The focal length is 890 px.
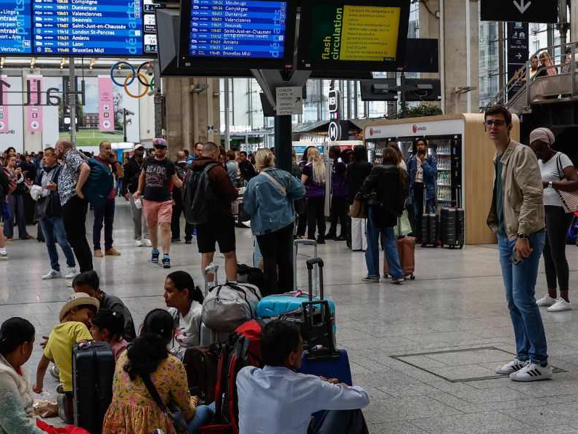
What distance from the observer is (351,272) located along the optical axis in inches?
479

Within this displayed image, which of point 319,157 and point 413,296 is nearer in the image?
point 413,296

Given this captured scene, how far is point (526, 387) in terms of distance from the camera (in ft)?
19.7

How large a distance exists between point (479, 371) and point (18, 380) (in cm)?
353

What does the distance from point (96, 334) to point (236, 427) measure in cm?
118

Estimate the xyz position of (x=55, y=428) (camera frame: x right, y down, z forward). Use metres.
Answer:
(-1.19, 1.08, 4.49)

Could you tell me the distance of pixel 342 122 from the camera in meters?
31.6

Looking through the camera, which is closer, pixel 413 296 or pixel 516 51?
pixel 413 296

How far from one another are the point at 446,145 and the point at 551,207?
743 cm

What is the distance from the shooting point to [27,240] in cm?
1789

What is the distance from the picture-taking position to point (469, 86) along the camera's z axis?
79.1 ft

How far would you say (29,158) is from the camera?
33.2 metres

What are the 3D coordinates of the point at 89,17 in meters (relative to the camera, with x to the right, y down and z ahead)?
(-4.12, -4.13, 18.09)

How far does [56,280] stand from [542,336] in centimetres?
725

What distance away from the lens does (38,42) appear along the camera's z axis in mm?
17970

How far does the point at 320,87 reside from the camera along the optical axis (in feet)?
170

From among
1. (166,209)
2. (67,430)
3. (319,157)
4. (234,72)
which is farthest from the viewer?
(319,157)

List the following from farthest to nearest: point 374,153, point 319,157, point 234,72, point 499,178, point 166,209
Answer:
point 374,153
point 319,157
point 166,209
point 234,72
point 499,178

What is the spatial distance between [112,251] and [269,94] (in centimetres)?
733

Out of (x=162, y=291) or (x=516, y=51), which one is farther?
(x=516, y=51)

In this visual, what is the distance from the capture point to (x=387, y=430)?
5.09m

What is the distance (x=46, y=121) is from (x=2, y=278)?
138ft

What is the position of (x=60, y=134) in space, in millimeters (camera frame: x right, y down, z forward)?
(-13733, -4975, 52674)
